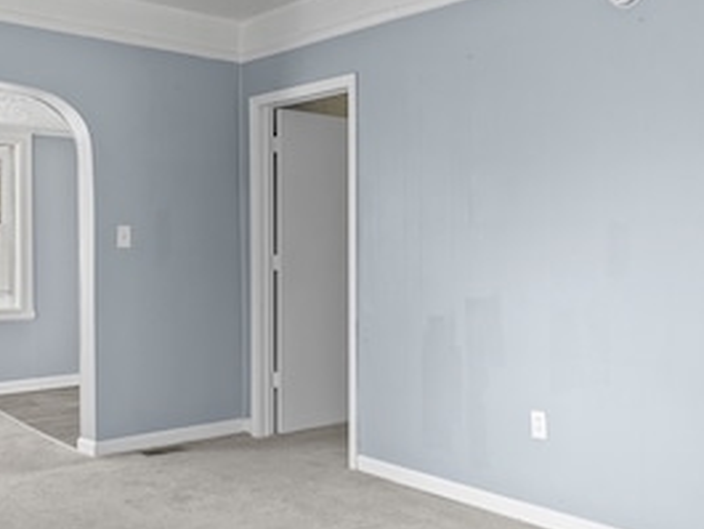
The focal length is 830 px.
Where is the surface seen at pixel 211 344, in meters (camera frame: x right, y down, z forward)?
(-0.91, 0.51, 5.26)

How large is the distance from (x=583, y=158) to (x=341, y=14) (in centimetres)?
177

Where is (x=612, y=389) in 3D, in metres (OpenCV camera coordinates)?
(1.04, 0.51, 3.47)

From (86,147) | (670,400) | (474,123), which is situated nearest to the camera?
(670,400)

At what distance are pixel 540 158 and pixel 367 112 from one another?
3.77ft

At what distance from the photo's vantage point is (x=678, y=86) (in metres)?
3.24

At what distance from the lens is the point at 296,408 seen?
544 cm

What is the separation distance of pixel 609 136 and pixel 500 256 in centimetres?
74

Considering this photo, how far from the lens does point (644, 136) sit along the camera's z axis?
3351 mm

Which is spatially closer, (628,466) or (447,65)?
(628,466)

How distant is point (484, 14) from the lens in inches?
155

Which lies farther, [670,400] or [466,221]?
[466,221]

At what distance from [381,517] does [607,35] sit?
229 cm

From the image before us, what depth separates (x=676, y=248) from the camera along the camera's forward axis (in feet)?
10.7

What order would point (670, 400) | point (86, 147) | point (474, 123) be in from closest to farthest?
1. point (670, 400)
2. point (474, 123)
3. point (86, 147)

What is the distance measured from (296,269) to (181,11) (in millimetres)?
1771

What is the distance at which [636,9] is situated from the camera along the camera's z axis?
3.37 m

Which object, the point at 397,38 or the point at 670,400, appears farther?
the point at 397,38

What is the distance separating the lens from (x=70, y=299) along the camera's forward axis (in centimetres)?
741

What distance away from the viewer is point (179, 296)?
5.13m

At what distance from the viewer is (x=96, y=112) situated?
186 inches

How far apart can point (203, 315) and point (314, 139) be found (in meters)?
1.38

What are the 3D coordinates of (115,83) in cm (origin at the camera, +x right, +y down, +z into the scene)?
(-141, -107, 481)
